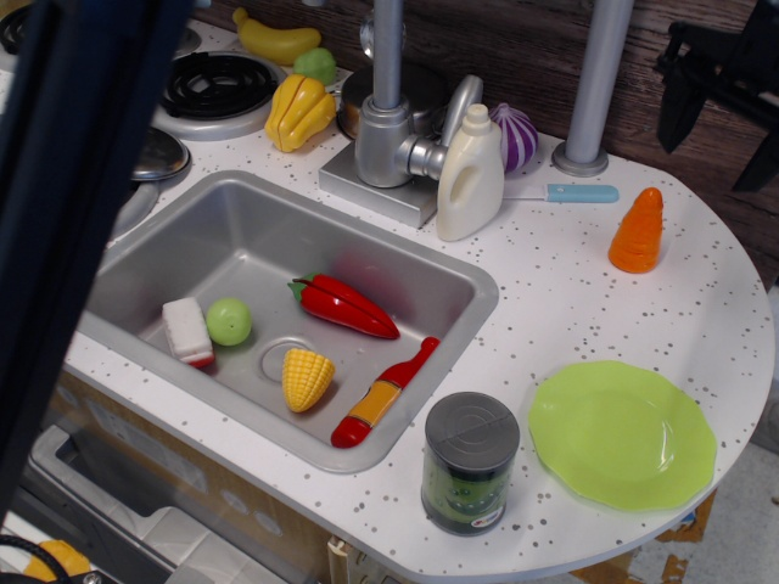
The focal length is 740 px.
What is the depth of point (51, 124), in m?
0.130
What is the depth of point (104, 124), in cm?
13.6
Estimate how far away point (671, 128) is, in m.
0.421
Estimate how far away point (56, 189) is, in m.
0.138
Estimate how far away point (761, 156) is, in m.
0.391
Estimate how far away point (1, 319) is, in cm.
14.6
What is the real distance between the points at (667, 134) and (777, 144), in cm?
6.1
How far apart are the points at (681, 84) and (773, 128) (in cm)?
5.3
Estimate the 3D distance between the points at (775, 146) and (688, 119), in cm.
6.1
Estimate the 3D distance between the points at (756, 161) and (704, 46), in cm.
6.7
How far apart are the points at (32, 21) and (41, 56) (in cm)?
0.8
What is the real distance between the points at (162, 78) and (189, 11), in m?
0.013
